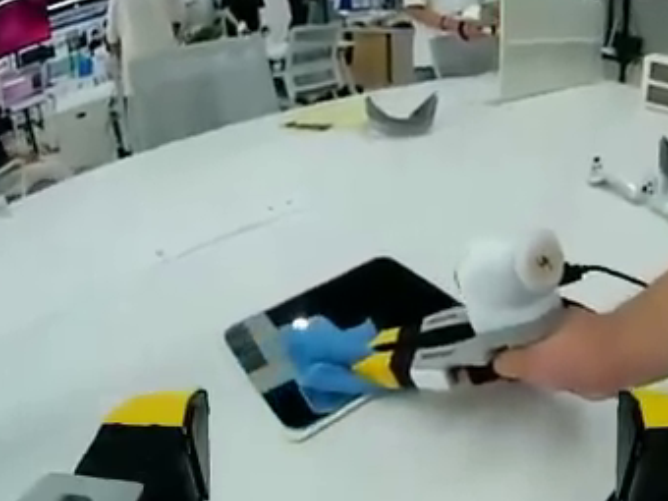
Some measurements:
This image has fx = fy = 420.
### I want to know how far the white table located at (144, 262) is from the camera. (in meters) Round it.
I'd say 0.59 meters.

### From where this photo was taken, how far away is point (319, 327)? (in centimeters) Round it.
Roughly 38 centimeters from the viewpoint.

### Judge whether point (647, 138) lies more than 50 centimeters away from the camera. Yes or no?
yes

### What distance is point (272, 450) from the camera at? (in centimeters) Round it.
Depth: 32 centimeters.

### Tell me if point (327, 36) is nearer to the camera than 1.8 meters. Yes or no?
no

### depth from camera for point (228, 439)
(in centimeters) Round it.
34 centimeters or so.

